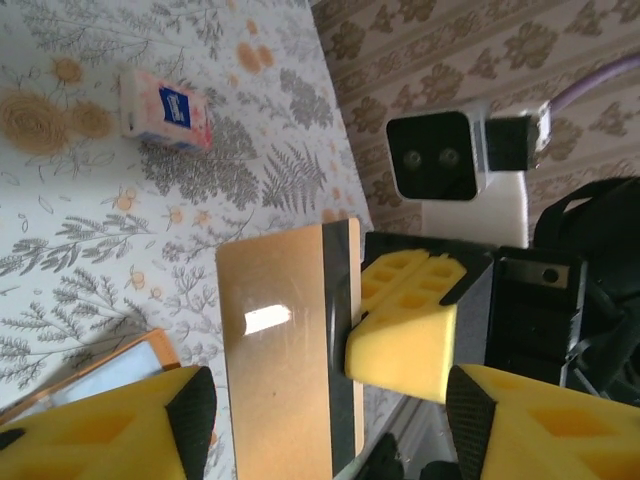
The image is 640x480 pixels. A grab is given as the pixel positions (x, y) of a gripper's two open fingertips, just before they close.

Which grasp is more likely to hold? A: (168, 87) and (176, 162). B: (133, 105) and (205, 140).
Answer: A

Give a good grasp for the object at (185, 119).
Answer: [[131, 67], [134, 156]]

